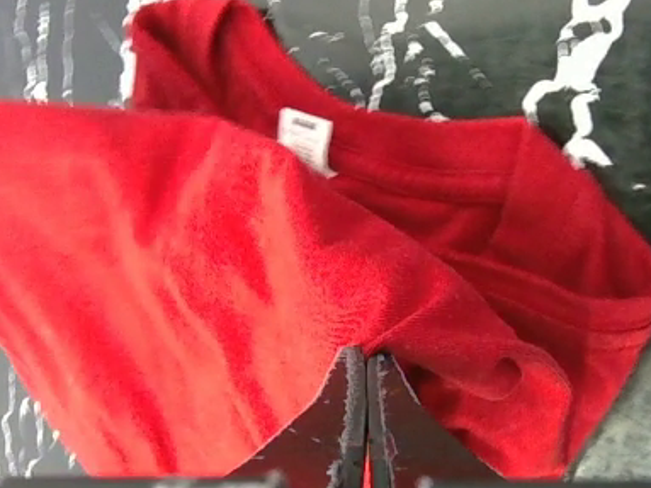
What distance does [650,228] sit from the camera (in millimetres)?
184

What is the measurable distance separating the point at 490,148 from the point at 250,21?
120mm

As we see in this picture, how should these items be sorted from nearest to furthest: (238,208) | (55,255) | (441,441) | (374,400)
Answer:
(441,441) → (374,400) → (238,208) → (55,255)

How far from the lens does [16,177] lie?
215 mm

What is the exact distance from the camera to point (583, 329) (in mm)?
185

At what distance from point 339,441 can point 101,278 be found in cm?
15.2

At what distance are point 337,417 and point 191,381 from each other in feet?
0.42

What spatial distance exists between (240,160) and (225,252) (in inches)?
1.06

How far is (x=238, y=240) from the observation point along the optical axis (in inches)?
7.70

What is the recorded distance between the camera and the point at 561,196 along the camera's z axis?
19.3 centimetres

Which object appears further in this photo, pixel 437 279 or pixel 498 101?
pixel 498 101

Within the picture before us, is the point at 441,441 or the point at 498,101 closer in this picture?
the point at 441,441

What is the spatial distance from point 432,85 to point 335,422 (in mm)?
155

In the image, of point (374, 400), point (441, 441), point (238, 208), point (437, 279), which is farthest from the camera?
point (238, 208)

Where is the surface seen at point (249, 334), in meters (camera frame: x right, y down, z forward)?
(-0.022, 0.027, 0.197)

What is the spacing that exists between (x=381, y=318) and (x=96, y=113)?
11.1cm

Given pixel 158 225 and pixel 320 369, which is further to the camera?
pixel 158 225

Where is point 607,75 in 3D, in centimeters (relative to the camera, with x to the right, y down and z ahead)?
(8.2, -4.9, 19.0)

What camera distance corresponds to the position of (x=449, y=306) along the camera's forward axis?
16.7cm

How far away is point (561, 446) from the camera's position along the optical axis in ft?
0.60

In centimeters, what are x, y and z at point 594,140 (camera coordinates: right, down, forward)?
(8.0, -3.1, 19.4)

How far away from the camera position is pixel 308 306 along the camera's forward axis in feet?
0.58

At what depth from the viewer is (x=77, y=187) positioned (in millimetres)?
211
